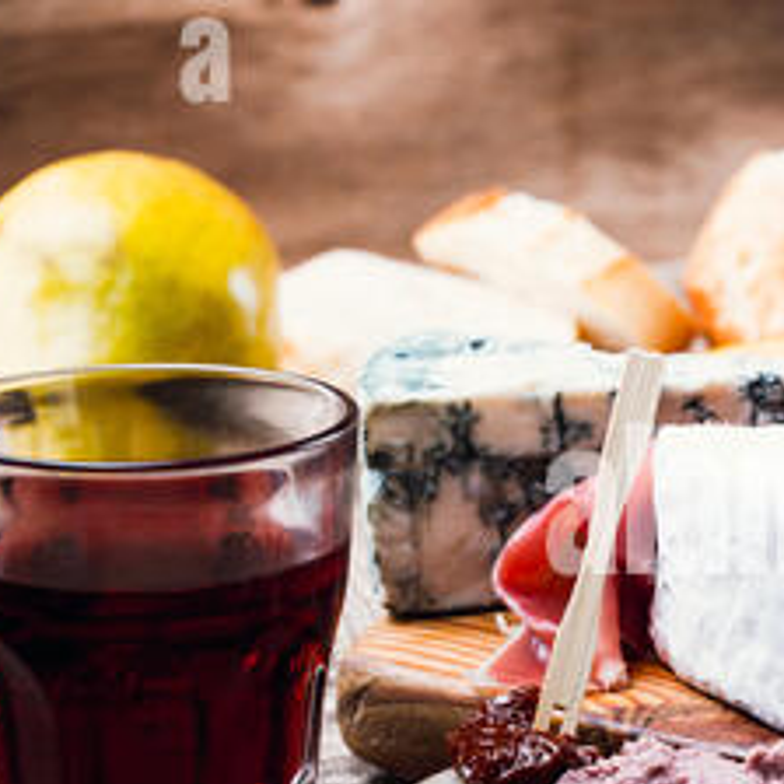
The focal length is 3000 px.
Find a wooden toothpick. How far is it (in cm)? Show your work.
Location: (600, 540)
Endpoints: (547, 729), (649, 355)
Apparent span = √((649 - 547)² + (729 - 355)²) = 388 px
Real span ≈ 5.9 cm
Distance = focal length · real span / apparent span = 3000 · 5.9 / 388 = 45.6 cm
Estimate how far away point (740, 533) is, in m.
0.472
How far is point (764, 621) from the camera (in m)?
0.469
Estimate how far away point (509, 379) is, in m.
0.524
